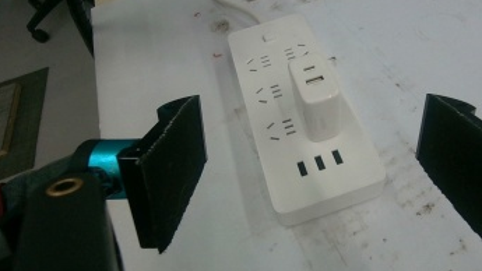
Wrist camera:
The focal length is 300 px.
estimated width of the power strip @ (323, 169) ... 0.082 meters.
